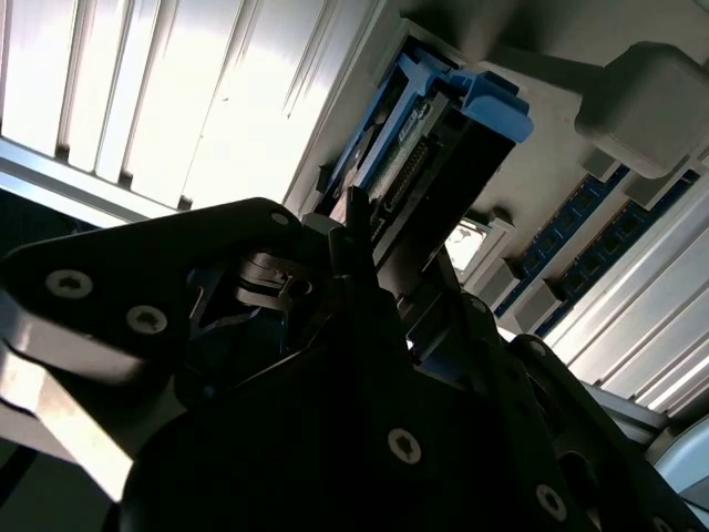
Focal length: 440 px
What's the depth to the disk seen at (425, 165)? (in cm) A rough figure will do. Digits only.

12

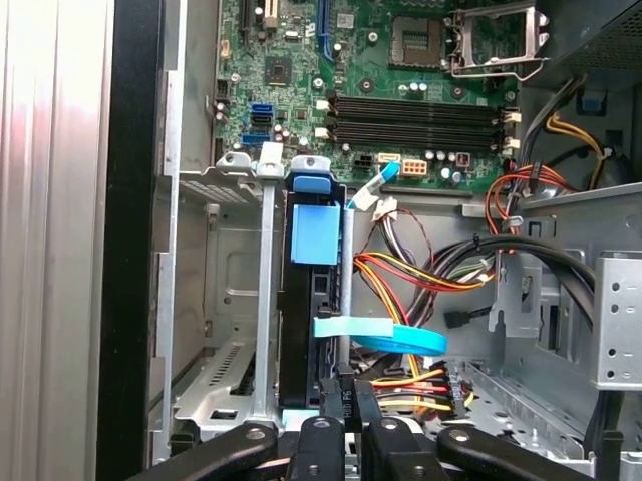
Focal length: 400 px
What's the depth to the spot at (619, 87)? (in cm) A rough figure will do. Digits only.

33

